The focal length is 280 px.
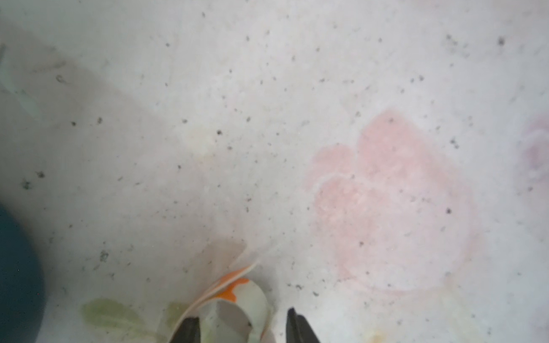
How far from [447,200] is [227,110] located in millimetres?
83

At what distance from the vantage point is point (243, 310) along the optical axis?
0.10 meters

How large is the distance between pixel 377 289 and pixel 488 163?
0.06 m

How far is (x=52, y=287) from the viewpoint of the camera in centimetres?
9.8

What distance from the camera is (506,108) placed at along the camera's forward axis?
0.340ft

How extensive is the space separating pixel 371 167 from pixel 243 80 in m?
0.05

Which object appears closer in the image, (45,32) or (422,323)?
(45,32)

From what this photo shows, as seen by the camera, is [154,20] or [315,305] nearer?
[154,20]

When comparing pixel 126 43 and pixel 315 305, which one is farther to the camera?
pixel 315 305

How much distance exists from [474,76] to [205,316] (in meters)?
0.12

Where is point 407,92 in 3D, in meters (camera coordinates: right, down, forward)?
(0.043, -0.024, 0.099)

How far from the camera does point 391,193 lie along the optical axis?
0.10 meters

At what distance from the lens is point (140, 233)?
0.10 metres

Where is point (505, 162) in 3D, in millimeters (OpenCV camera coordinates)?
(79, -3, 108)

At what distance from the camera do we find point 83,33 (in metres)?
0.08

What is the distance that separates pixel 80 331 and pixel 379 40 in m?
0.15

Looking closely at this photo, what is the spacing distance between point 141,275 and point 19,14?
0.09 meters

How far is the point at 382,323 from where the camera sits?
0.380ft

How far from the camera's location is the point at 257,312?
10.3 centimetres

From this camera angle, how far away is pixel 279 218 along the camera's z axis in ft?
0.34

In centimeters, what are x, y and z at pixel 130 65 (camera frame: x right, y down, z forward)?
(-4.6, -3.2, 8.7)
